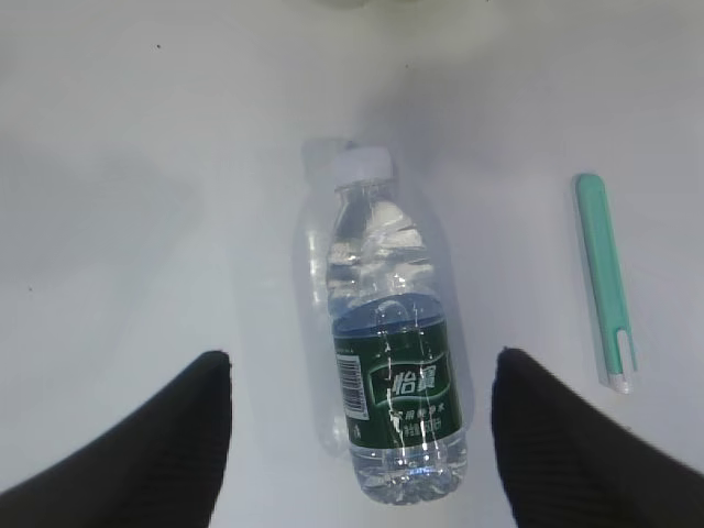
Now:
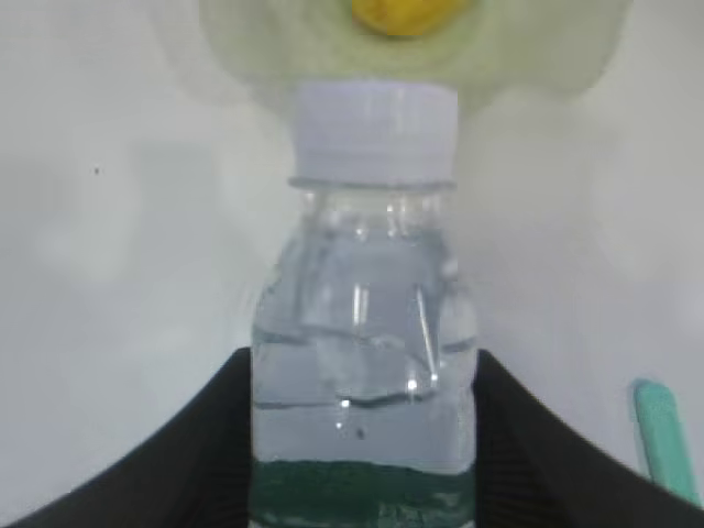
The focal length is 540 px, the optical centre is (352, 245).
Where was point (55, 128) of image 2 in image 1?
[112, 17]
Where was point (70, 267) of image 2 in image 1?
[151, 128]
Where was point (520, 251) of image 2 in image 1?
[487, 82]
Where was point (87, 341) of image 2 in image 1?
[176, 180]
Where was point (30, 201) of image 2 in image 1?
[108, 80]
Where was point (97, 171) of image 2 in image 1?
[152, 50]
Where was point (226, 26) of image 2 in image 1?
out of view
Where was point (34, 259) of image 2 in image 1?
[123, 124]
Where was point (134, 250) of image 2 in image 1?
[194, 111]
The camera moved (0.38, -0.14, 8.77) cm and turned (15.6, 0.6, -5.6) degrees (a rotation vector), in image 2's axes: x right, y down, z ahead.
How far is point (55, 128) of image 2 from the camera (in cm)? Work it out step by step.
Match in image 1: (112, 17)
Lens distortion: small
Corrected for the turn = (112, 17) rotated by (-15.6, -0.6, 5.6) degrees = (139, 155)
Shift in x = 139 − 55 = 84 px
Pixels from centre = 139 − 352 = -213 px
Depth = (focal length × move right − pixels from centre × move ahead) / shift = (540 × 0.38 − (-213) × 8.77) / 84 = (205.2 − (-1868.01)) / 84 = 2073.21 / 84 = 24.7 cm
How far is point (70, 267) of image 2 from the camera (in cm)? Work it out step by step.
Match in image 1: (151, 128)
Lens distortion: small
Corrected for the turn = (151, 128) rotated by (-15.6, -0.6, 5.6) degrees = (155, 258)
Shift in x = 155 − 70 = 85 px
Pixels from centre = 155 − 352 = -197 px
Depth = (focal length × move right − pixels from centre × move ahead) / shift = (540 × 0.38 − (-197) × 8.77) / 85 = (205.2 − (-1727.69)) / 85 = 1932.89 / 85 = 22.7 cm
